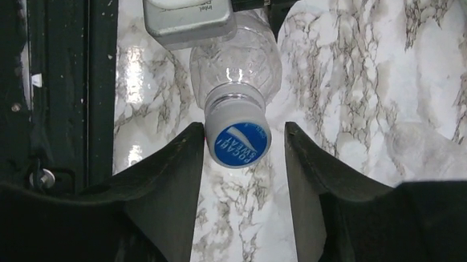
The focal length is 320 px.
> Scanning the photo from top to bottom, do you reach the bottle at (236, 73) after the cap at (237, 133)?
no
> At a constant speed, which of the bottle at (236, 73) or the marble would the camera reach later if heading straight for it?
the marble
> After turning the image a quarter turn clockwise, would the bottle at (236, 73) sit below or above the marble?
above
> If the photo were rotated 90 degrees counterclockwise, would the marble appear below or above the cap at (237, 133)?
above
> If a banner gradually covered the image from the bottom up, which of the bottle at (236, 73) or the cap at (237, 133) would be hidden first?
the cap
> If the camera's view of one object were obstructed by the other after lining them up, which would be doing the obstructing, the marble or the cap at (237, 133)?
the cap
